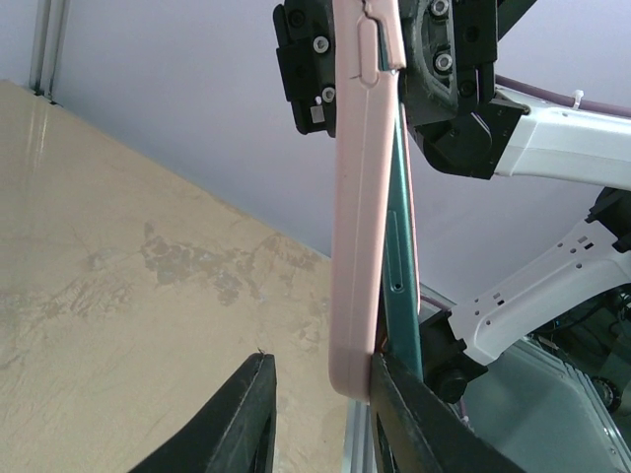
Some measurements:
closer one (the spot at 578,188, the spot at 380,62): the spot at 380,62
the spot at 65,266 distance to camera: 43.9 cm
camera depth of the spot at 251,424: 7.2 cm
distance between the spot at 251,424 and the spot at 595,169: 34.9 cm
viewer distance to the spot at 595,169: 31.0 cm
